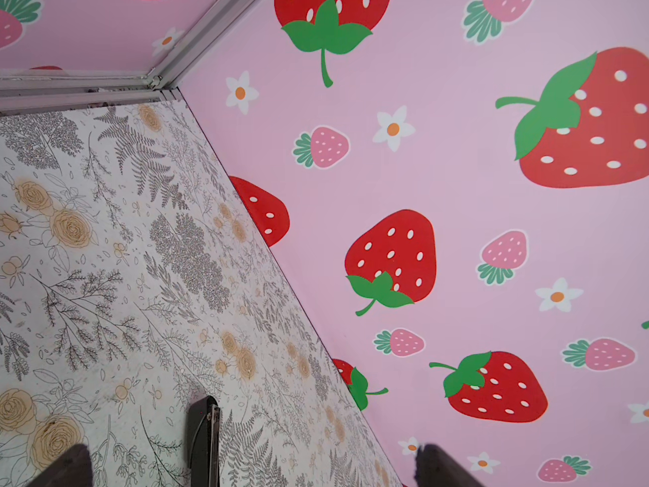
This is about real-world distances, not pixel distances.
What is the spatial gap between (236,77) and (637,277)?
72.4 centimetres

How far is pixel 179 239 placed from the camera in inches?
16.89

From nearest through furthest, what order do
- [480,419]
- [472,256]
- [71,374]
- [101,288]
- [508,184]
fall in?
[71,374] → [101,288] → [508,184] → [472,256] → [480,419]

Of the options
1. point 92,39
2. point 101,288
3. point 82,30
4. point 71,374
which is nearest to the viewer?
point 71,374

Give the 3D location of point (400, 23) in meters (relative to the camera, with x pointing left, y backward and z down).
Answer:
(-0.102, -0.549, -0.300)

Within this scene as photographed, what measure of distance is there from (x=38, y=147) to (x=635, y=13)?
2.357 feet

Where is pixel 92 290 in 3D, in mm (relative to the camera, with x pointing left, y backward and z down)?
(227, -287, 42)

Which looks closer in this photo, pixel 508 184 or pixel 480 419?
pixel 508 184

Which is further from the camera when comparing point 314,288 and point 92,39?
point 314,288

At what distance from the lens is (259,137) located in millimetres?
624

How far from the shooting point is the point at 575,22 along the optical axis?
0.536 meters

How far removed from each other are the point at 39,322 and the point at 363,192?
1.732ft

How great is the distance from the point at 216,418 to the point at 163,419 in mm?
57

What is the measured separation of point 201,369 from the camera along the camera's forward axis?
0.379 m

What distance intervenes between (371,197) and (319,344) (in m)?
0.298

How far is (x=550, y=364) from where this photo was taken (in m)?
0.714

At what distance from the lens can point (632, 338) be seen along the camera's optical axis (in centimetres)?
67.8

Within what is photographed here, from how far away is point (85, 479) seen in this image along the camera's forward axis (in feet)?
0.241

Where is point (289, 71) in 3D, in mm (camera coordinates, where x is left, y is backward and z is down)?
(65, -583, -267)

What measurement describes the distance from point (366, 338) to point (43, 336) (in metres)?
0.619

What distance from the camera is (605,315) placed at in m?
0.670

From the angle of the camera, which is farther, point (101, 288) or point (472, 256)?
point (472, 256)

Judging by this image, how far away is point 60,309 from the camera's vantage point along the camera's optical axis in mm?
253
